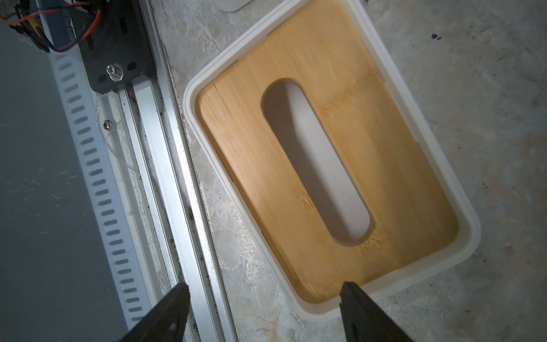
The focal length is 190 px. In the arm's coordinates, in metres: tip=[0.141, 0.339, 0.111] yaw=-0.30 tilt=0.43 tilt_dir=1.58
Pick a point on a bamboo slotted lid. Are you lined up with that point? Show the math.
Bamboo slotted lid: pixel (394, 177)
Where the gripper would land: (276, 243)
Gap right in the image ≈ 0.090 m
Gap up in the image ≈ 0.052 m
Image right, in the arm's axes = (cos(yaw), sin(yaw)) = (cos(-0.30), sin(-0.30)) = (0.955, -0.296)
Image up, in the arm's axes = (-sin(yaw), cos(yaw)) = (0.296, 0.955)
Move = gap right · image right + gap up · image up = 0.090 · (0.955, -0.296) + 0.052 · (0.296, 0.955) = (0.101, 0.023) m
Goal = tip + move = (0.141, 0.339) + (0.101, 0.023) = (0.242, 0.362) m
Length of the move = √(0.101² + 0.023²) = 0.104 m
Lined up (within 0.02 m)? 0.104 ≥ 0.02, so no
